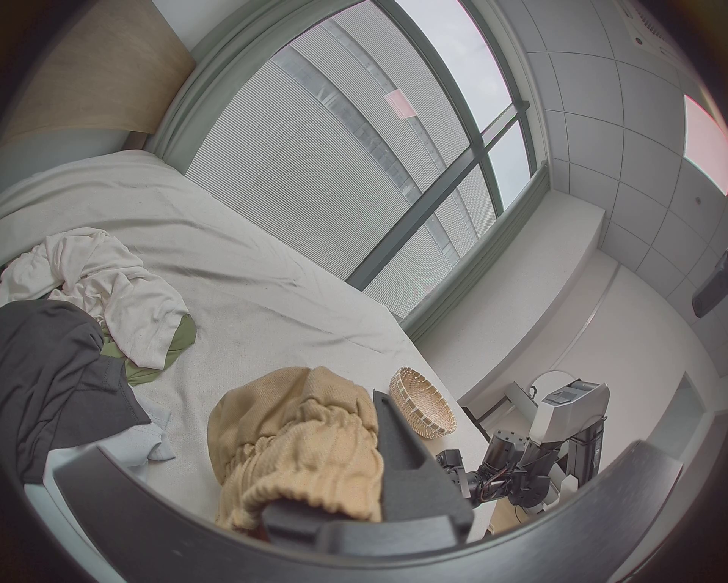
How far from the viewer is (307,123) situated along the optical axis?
860 millimetres

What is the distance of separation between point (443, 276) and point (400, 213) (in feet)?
2.558

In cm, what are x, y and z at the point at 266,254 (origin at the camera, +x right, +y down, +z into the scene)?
(-39.8, -15.2, 75.3)

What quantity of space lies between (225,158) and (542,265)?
2728mm

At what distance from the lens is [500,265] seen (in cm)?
187.5

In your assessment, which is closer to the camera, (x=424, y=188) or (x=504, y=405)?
(x=424, y=188)

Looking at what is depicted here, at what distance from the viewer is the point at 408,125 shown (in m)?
1.067

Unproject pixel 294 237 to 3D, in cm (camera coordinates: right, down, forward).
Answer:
(-43.9, -34.8, 119.7)

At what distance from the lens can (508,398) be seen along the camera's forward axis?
1.587m

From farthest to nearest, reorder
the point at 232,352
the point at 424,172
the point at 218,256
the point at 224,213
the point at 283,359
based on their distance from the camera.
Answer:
the point at 424,172, the point at 224,213, the point at 218,256, the point at 283,359, the point at 232,352

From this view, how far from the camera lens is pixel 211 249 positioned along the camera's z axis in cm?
47.7

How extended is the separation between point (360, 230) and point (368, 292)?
49.5 cm

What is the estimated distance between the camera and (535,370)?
1.727 m

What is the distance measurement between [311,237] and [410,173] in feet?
2.834

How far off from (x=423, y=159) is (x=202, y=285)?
5.102 feet

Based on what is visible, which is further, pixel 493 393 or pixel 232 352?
pixel 493 393

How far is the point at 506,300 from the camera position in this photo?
1.700 metres

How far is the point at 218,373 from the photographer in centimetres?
26.2

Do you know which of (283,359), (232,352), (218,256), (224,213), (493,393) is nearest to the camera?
(232,352)

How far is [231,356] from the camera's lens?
307 millimetres

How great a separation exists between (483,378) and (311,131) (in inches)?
92.48

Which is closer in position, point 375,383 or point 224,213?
point 375,383

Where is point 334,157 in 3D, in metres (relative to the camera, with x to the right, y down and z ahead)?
(-0.171, -0.805, 1.031)
